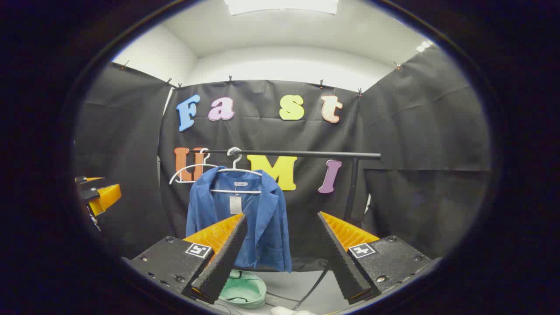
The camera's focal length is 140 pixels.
quick q: the blue jacket at (267, 218) under 9.2 inches from the cam?
=> yep
What is the depth value of point (365, 145), in inches?
=> 16.2
What's the distance to point (327, 99) from the camera position, in inches?
=> 18.6
